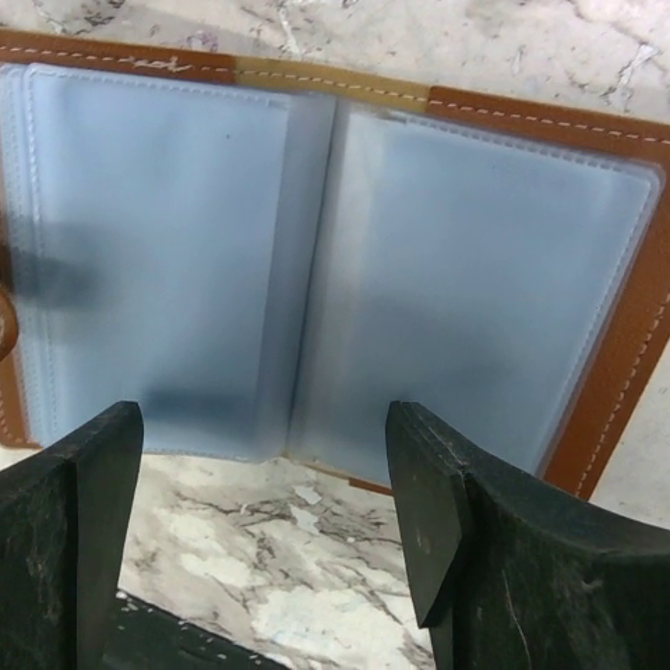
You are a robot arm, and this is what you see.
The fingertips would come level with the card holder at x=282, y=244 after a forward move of 2.2 cm.
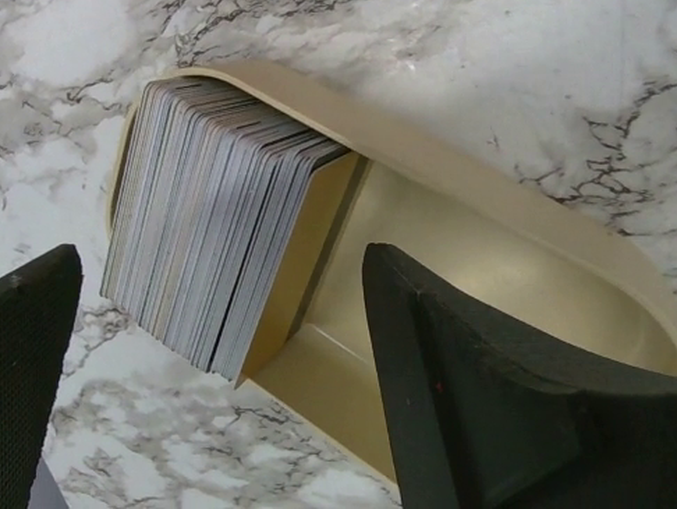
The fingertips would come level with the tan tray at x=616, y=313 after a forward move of 0.6 cm.
